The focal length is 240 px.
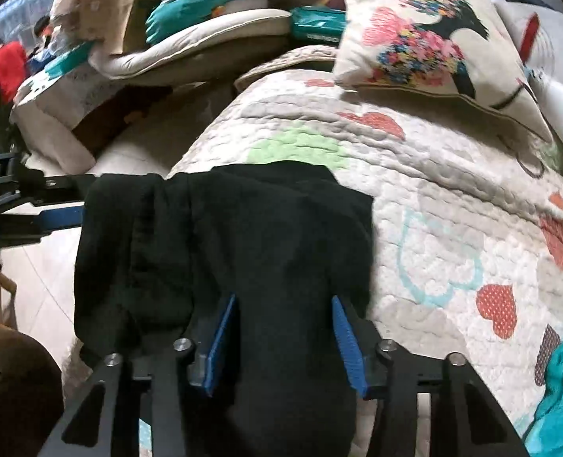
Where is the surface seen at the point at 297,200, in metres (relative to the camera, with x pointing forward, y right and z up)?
(0.153, 0.010, 0.018)

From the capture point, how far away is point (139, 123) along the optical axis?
0.941 metres

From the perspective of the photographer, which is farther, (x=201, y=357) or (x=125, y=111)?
(x=125, y=111)

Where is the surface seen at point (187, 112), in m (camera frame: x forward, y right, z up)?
(0.949, -0.420, 0.523)

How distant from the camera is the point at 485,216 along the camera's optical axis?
200 millimetres

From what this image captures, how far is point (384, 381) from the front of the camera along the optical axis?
0.059m

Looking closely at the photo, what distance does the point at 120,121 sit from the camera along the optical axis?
2.825 ft

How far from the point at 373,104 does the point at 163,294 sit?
33.5 centimetres

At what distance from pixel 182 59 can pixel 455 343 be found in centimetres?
61.4

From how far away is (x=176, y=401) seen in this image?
0.155ft

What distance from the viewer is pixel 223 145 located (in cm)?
26.3

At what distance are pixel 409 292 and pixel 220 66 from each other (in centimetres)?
50.7

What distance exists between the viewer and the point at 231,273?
0.454 feet

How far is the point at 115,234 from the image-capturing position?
0.448 ft

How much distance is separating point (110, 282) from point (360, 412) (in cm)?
19.0

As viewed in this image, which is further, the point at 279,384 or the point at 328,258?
the point at 328,258

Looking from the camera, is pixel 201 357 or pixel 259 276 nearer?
pixel 201 357
